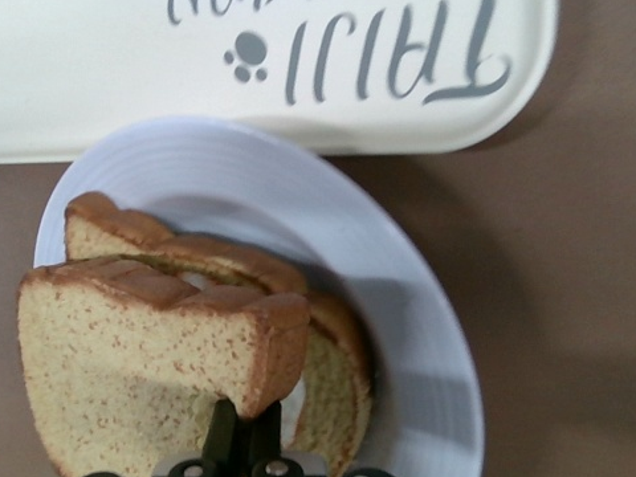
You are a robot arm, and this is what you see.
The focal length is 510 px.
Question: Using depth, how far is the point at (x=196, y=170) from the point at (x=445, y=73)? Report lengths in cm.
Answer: roughly 9.3 centimeters

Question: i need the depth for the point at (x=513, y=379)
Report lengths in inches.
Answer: The camera is 7.5 inches from the point at (x=513, y=379).

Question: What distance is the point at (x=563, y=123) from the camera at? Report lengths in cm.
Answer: 16.1 centimeters, roughly.

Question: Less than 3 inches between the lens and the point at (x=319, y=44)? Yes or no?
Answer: no

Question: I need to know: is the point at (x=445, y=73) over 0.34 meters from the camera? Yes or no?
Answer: no

